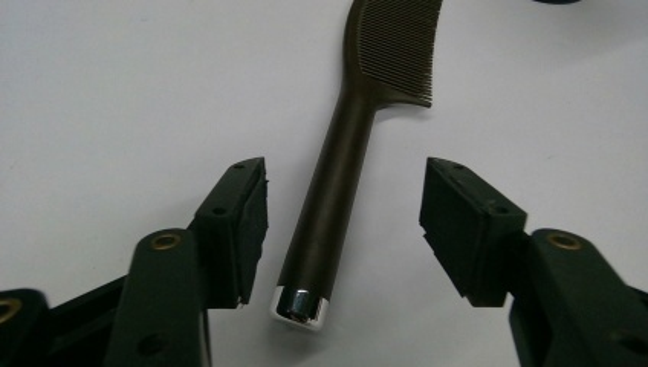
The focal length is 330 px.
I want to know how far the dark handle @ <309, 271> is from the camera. approx. 0.11 meters
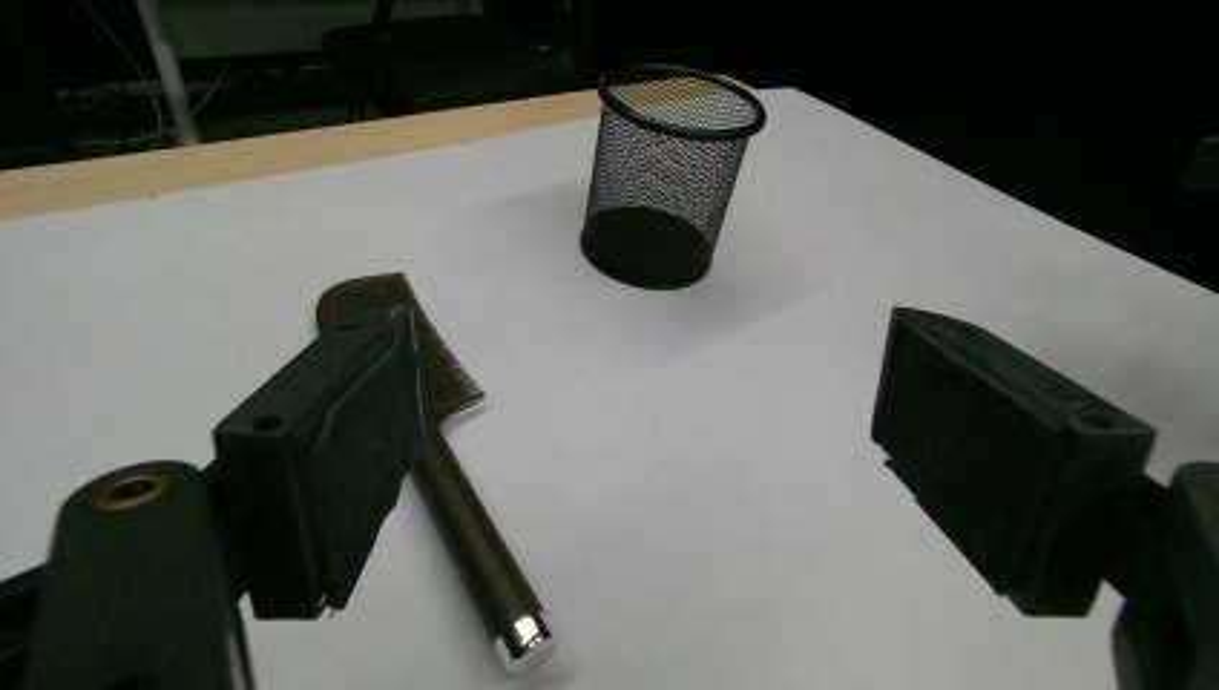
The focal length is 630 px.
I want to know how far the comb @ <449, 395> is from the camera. approx. 0.28 meters
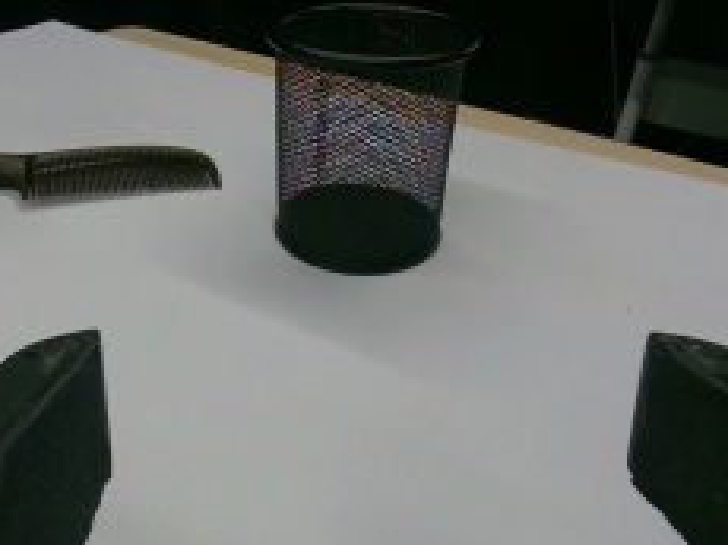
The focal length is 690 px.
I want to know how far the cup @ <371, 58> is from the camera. approx. 0.26 meters
